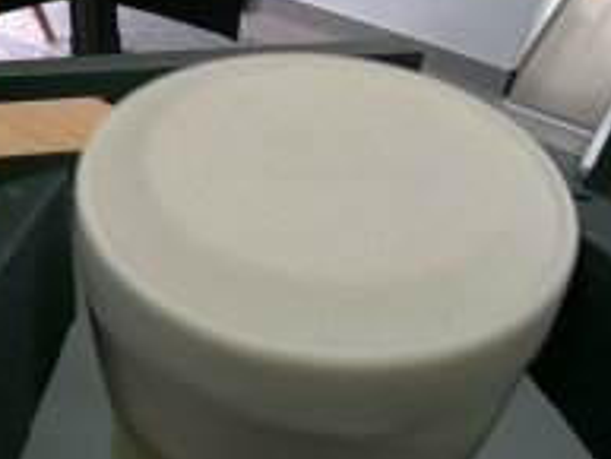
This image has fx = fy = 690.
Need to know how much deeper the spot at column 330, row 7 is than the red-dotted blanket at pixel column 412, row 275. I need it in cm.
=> no red-dotted blanket in this image
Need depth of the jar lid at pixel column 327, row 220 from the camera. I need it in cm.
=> 7.2cm
